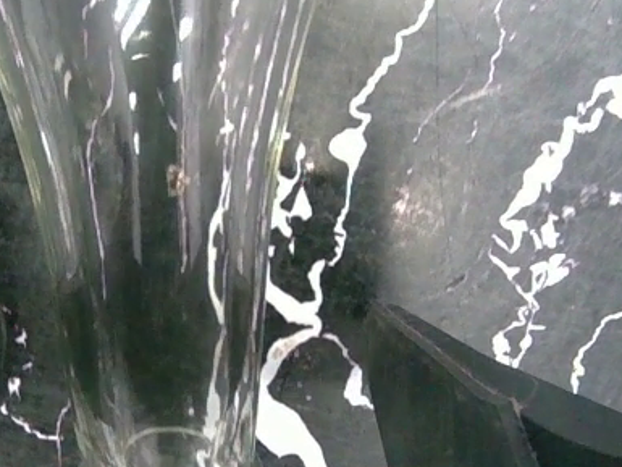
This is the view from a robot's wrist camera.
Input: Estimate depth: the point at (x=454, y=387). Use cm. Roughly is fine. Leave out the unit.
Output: 10
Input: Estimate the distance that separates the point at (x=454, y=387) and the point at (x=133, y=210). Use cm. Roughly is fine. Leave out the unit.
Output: 6
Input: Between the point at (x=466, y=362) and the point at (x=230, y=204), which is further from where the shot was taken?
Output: point at (x=230, y=204)
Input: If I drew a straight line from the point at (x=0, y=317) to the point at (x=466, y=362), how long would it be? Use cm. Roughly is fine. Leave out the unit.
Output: 9
